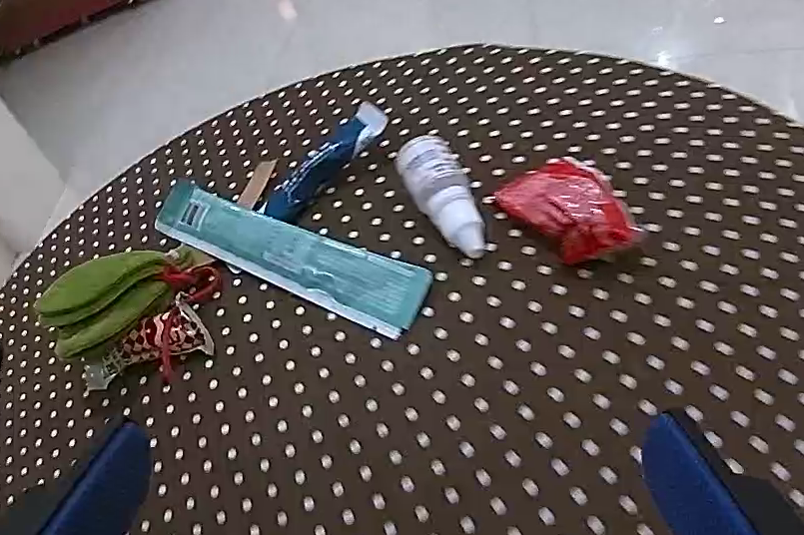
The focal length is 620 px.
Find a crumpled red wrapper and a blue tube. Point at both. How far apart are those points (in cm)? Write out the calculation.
Crumpled red wrapper: at (568, 210), depth: about 22.1 cm
Blue tube: at (321, 163), depth: about 29.0 cm
Offset across the image: about 10.2 cm
Depth offset = 29.0 - 22.1 = 6.9 cm
Straight-line distance = sqrt(offset across the image^2 + depth offset^2) = sqrt(10.2^2 + 6.9^2) = 12.3 cm
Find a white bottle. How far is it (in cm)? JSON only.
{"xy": [442, 193], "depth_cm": 24.1}
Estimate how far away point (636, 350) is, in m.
0.194
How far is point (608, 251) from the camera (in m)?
0.214
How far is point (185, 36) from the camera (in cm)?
221.0
